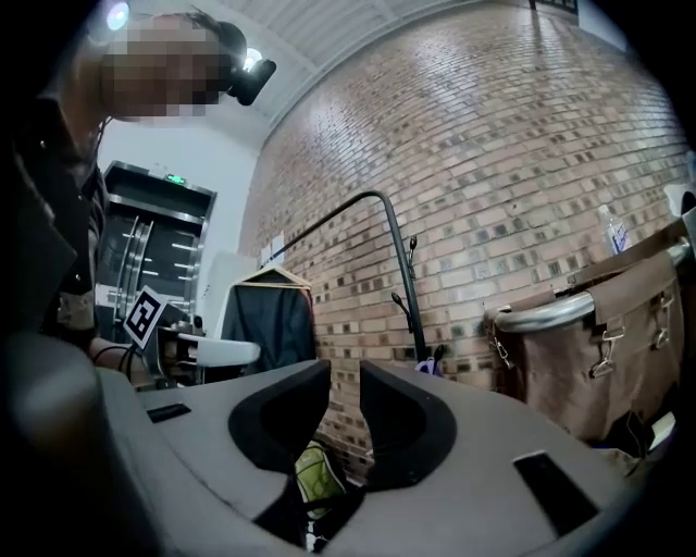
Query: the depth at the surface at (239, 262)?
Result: Maybe 153.0 cm.
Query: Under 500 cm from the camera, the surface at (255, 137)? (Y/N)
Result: Y
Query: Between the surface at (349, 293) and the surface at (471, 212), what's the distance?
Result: ~64.3 cm
